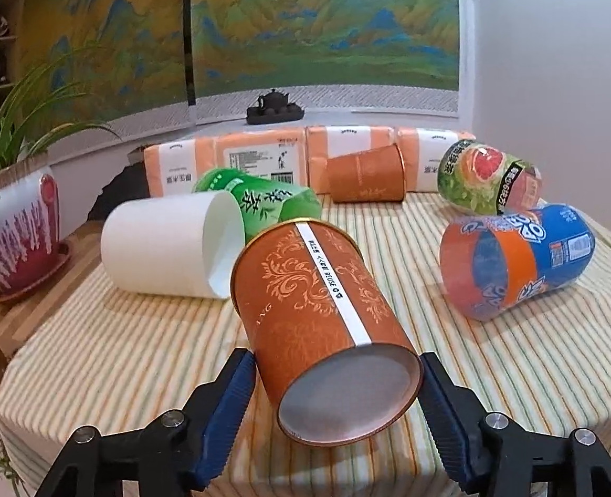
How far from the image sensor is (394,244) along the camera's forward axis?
11.08 inches

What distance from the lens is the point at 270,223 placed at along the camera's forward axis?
0.24 metres

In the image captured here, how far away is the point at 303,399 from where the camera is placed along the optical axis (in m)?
0.09

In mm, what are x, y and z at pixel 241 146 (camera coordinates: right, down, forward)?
(-81, -127, 384)

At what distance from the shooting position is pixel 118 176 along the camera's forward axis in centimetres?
137.2

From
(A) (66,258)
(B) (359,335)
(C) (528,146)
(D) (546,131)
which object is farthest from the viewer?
(C) (528,146)

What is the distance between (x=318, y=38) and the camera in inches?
56.33

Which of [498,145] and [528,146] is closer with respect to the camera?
[528,146]

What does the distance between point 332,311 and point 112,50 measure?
2139 mm

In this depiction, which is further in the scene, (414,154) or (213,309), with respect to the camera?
(414,154)

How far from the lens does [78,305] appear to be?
226 millimetres

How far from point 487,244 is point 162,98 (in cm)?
188.3

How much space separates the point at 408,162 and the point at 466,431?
14.52 inches

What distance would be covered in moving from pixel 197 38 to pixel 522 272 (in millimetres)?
1875

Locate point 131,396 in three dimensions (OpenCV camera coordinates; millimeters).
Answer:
(-99, 79, 147)

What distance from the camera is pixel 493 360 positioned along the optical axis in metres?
0.15

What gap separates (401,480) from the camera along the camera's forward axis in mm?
105

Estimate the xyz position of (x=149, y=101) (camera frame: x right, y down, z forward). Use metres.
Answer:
(-0.907, -0.850, 1.569)

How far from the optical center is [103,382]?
0.15 metres

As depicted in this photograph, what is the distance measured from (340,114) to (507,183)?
50.90 inches

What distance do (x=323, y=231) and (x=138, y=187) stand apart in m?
1.42

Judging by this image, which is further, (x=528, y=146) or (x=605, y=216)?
(x=528, y=146)

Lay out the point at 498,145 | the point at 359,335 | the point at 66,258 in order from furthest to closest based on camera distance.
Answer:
the point at 498,145, the point at 66,258, the point at 359,335
